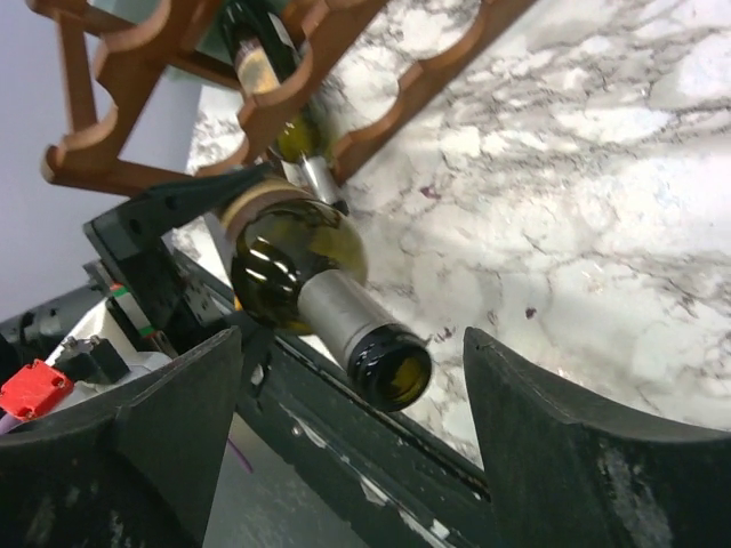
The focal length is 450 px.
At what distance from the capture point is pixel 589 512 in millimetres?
64

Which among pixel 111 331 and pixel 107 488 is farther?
pixel 111 331

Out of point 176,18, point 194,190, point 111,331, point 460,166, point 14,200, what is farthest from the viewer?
point 14,200

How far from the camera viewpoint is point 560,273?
1.119 feet

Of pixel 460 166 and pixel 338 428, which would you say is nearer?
pixel 460 166

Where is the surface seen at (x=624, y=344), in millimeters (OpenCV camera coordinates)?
(178, 47, 309)

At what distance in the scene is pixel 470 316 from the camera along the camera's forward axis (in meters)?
0.392

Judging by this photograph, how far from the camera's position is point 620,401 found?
1.014ft

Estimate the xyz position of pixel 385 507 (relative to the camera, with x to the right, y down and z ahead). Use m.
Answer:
(0.016, 0.230, 0.443)

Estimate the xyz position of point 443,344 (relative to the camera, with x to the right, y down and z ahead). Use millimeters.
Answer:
(68, 61, 409)

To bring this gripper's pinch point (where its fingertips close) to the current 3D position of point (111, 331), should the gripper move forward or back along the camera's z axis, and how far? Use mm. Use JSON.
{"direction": "forward", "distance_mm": 54}

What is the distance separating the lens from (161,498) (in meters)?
0.090

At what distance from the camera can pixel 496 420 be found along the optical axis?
0.109m

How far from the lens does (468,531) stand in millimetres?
383

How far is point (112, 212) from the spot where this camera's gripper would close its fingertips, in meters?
0.130

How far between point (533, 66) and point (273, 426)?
0.491 metres

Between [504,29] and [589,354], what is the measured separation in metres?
0.276

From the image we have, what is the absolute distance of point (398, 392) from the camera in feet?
0.497

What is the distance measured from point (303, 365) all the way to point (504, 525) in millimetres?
455

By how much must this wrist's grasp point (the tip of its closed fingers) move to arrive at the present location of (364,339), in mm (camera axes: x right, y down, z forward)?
(4, 1, 2)

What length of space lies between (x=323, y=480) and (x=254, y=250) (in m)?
0.377

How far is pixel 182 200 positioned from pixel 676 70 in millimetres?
324

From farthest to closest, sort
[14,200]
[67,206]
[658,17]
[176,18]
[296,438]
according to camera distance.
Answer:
[67,206] > [14,200] > [296,438] > [658,17] > [176,18]

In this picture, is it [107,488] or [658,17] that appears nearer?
[107,488]

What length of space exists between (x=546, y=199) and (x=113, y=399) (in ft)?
1.098

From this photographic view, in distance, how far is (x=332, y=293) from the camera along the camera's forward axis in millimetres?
179

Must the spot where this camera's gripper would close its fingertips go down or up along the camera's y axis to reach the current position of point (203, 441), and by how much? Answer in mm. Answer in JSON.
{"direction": "down", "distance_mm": 22}
